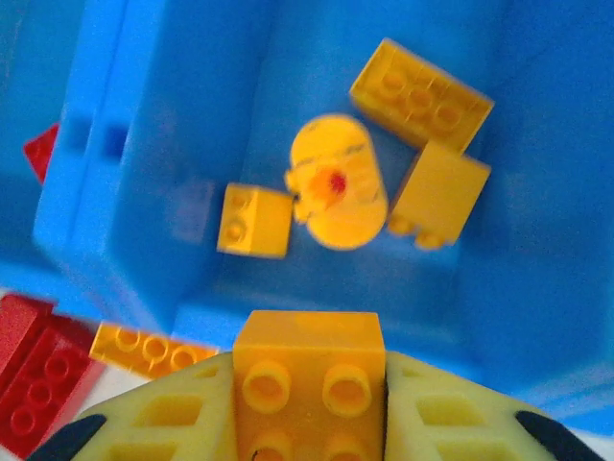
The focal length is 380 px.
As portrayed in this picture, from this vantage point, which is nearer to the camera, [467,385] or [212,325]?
[467,385]

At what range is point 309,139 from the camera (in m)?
0.177

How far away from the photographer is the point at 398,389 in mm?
72

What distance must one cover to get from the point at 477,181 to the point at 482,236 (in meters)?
0.027

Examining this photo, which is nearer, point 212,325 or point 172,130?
point 172,130

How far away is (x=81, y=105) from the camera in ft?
0.342

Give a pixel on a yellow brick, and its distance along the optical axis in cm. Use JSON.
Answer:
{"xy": [307, 379], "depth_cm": 7.5}

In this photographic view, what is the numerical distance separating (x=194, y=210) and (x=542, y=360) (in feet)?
0.448

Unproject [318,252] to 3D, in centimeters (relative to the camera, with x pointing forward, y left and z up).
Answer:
(20.7, -0.9, -1.1)

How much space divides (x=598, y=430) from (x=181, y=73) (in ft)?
0.656

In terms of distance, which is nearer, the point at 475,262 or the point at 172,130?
the point at 172,130

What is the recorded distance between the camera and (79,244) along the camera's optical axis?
0.102 m

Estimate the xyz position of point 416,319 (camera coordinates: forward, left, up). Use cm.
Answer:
(20.1, -6.1, -4.7)

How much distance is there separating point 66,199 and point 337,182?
109 mm

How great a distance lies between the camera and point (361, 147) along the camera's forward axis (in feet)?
0.573

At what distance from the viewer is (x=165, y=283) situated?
145 millimetres

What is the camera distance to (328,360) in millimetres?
74

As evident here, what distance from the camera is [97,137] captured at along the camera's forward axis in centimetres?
10.4
